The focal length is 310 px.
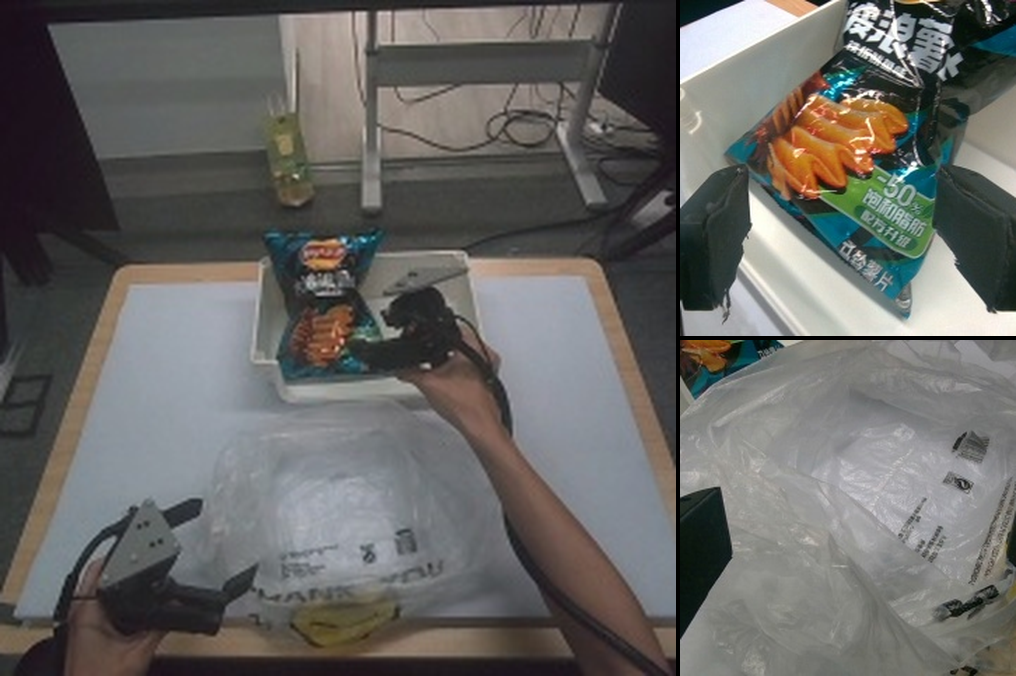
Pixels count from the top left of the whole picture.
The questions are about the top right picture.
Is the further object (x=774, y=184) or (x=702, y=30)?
(x=702, y=30)

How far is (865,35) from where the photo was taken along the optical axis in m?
0.17

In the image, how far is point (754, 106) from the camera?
0.24 meters

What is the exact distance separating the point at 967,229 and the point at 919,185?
2.97 inches

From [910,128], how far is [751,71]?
12.6 centimetres

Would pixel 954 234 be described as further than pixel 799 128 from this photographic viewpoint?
No

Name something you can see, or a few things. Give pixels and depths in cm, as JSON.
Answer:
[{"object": "white bin", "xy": [702, 105], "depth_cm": 19.9}]

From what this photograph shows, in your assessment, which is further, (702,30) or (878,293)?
(702,30)

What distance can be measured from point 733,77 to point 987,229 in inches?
7.51

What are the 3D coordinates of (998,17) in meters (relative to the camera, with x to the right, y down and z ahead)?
(0.071, -0.071, 0.151)

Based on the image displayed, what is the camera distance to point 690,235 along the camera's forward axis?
0.06 meters

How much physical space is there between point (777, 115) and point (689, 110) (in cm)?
5.6

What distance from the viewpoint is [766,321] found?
17.5 centimetres

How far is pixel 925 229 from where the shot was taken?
0.533 feet

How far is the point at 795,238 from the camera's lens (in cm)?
20.6

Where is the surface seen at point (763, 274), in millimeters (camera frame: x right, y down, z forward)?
(-54, 68, 189)

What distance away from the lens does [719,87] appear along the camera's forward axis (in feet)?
0.67

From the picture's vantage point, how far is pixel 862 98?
0.17m
